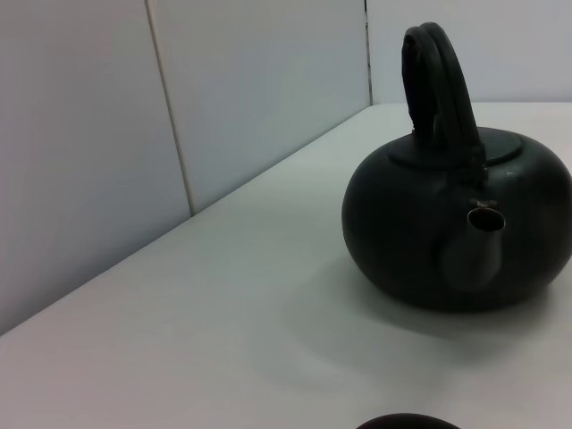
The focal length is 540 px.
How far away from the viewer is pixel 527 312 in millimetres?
306

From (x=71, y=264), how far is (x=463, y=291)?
281mm

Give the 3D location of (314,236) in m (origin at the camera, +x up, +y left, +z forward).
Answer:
(-0.016, -0.027, 0.431)

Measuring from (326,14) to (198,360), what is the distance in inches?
19.11

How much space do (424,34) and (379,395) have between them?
18.2 centimetres

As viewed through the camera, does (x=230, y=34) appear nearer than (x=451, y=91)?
No

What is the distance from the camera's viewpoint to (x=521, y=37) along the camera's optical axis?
2.201ft

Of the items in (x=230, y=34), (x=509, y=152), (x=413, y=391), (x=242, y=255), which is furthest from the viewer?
(x=230, y=34)

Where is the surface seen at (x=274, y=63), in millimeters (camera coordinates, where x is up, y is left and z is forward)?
(163, 6, 583)

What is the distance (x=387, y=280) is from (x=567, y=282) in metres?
0.111

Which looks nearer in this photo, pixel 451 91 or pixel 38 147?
pixel 451 91

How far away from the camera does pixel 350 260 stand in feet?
1.273

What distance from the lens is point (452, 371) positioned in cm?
27.2

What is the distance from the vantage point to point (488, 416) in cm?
24.3

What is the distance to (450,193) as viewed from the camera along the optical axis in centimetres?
27.4

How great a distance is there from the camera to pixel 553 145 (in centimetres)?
54.0

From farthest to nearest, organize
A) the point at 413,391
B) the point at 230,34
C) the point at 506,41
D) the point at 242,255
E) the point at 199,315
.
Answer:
the point at 506,41, the point at 230,34, the point at 242,255, the point at 199,315, the point at 413,391

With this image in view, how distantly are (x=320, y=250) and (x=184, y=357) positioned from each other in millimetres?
138

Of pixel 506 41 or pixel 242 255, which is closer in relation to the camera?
pixel 242 255

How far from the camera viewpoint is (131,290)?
393mm

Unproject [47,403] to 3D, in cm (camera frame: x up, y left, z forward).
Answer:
(-10.0, 12.4, 29.4)

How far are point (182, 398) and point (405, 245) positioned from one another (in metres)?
0.140

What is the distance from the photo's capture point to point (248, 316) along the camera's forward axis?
341mm
